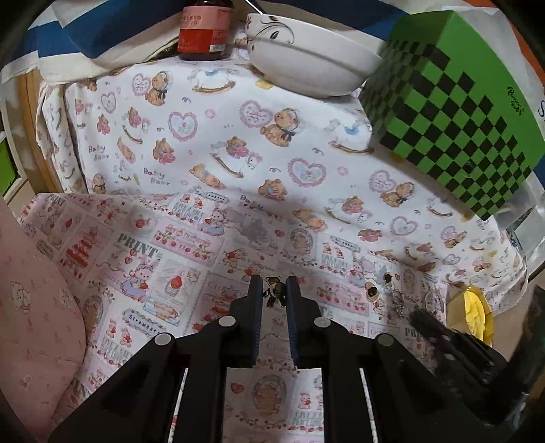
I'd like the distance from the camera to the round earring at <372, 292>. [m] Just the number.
0.219
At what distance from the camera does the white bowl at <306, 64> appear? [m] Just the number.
0.113
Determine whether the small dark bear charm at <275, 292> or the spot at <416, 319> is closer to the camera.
small dark bear charm at <275, 292>
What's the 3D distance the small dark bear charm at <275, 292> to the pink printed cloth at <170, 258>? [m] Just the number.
0.119
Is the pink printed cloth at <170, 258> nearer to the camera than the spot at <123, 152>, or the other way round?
pink printed cloth at <170, 258>
